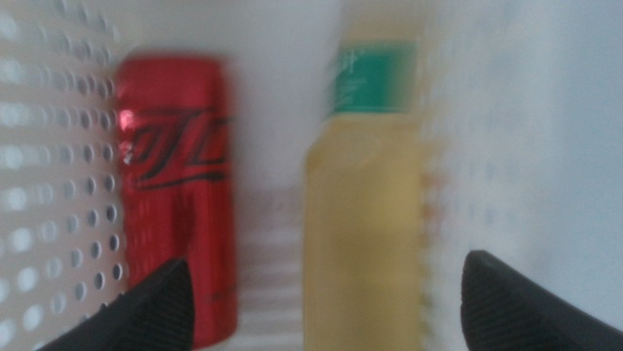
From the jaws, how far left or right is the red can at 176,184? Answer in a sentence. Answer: The lateral offset of the red can at 176,184 from the gripper fingertips is 7.0 cm to the left.
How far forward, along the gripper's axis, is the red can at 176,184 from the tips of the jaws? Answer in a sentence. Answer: Projected onto the approach axis, the distance from the fingertips to the red can at 176,184 comes to 9.9 cm.
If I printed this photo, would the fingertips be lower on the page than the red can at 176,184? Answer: Yes.
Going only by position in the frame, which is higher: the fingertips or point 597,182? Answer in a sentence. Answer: In the frame, point 597,182 appears higher than the fingertips.
